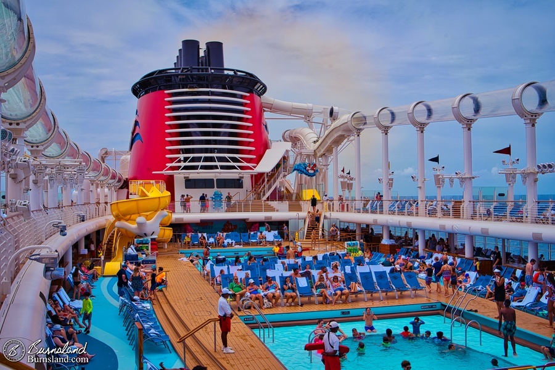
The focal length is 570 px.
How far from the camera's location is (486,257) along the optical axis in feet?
59.3

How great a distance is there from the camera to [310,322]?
12.7 m

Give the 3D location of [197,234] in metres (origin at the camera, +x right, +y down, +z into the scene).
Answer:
(-3.62, 2.23, 25.48)

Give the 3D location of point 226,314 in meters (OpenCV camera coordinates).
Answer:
(-0.85, 2.16, 9.49)

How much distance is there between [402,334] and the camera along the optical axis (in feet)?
37.0

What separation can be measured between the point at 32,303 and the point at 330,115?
106 ft

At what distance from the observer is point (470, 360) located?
10000 mm

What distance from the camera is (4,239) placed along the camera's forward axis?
233 inches

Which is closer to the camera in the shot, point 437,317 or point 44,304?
point 44,304

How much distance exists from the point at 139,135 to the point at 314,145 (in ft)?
34.5

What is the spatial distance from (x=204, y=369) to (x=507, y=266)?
39.9ft

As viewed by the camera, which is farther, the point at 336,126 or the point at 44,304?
the point at 336,126

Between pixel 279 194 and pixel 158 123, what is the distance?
8468 mm

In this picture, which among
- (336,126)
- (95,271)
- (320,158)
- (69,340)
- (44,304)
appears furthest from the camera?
(320,158)

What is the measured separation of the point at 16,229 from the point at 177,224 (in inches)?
858

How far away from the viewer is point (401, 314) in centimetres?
1319

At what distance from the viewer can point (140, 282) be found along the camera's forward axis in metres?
13.3

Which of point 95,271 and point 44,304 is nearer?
point 44,304

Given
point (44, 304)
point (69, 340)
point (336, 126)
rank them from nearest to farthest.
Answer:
point (44, 304)
point (69, 340)
point (336, 126)

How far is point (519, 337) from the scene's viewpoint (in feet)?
35.5

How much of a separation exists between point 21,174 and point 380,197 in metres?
22.2

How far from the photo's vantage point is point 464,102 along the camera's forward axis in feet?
58.7

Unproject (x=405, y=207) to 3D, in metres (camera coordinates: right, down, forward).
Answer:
(4.85, 0.85, 21.47)
